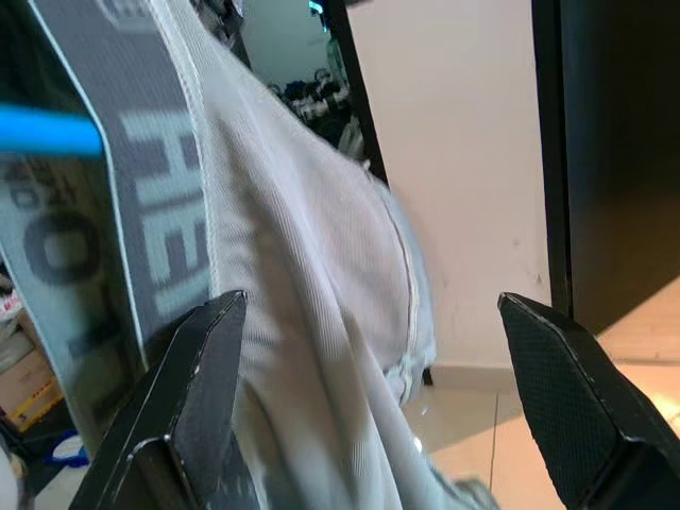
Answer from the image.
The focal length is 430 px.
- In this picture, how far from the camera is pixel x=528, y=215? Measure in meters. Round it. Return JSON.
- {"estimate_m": 0.92}
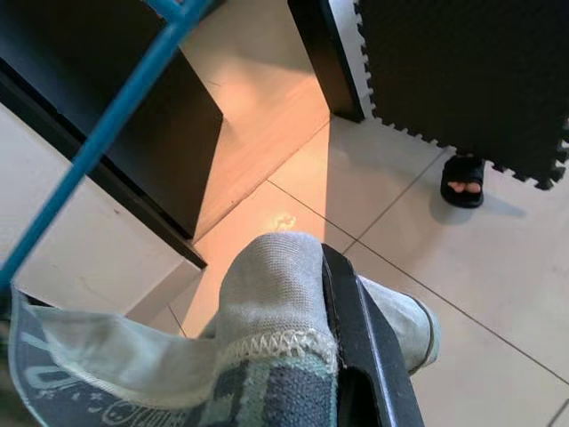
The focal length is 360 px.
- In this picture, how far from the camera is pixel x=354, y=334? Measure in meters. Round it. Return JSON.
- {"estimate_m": 0.07}
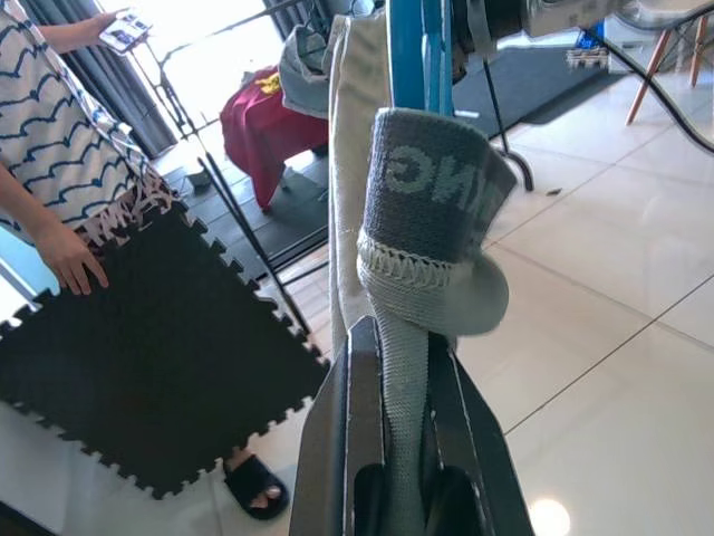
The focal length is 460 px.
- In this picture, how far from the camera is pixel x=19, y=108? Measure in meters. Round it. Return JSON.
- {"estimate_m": 0.86}
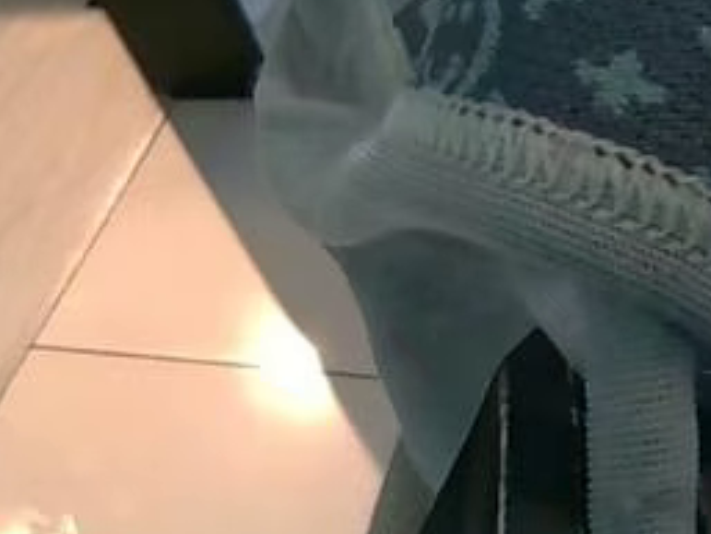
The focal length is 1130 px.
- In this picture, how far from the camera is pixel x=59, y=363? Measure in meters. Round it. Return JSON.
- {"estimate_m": 1.24}
